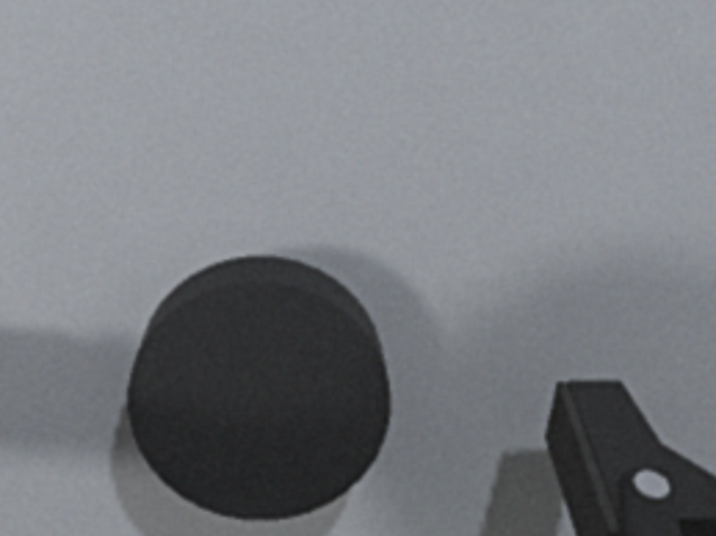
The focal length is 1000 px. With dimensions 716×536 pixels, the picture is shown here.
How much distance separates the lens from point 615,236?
172 mm

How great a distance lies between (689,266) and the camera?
175 mm

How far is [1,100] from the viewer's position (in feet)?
0.52

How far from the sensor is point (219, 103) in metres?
0.16

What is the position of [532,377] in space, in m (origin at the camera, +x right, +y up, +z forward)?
(0.030, -0.019, 0.180)

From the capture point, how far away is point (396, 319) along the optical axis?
6.89 inches

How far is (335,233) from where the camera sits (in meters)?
0.17

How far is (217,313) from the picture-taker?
0.521 ft

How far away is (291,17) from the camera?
15.6cm
